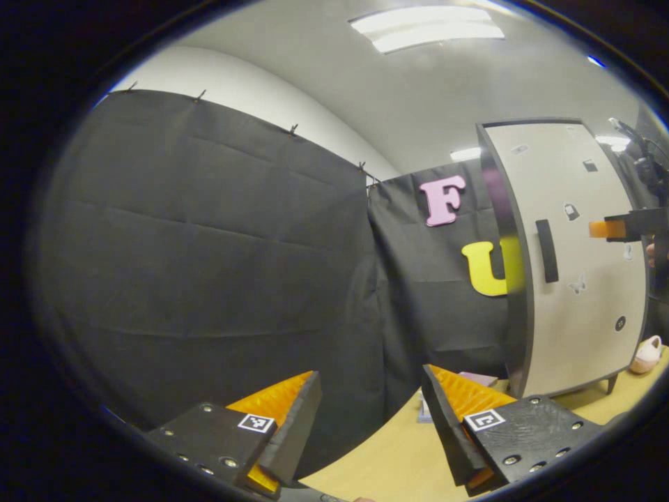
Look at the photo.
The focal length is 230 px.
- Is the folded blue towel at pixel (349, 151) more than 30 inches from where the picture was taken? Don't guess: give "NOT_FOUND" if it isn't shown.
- NOT_FOUND
- the depth at the spot at pixel (424, 325)?
- 38.1 inches.
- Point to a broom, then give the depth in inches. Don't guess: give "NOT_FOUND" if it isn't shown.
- NOT_FOUND
- Report the depth value at the spot at pixel (486, 222).
- 38.4 inches.
